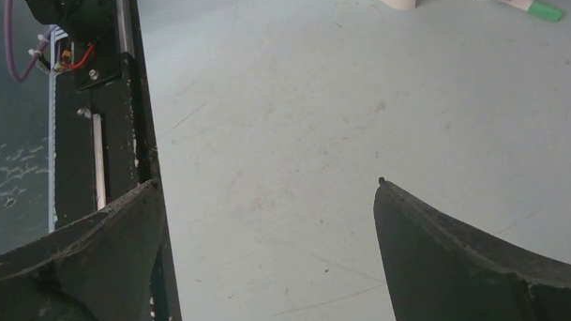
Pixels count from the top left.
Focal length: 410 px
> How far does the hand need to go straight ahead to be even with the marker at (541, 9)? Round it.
about 12 inches
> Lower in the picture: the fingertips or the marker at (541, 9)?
the fingertips
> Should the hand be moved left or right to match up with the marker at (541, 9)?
right
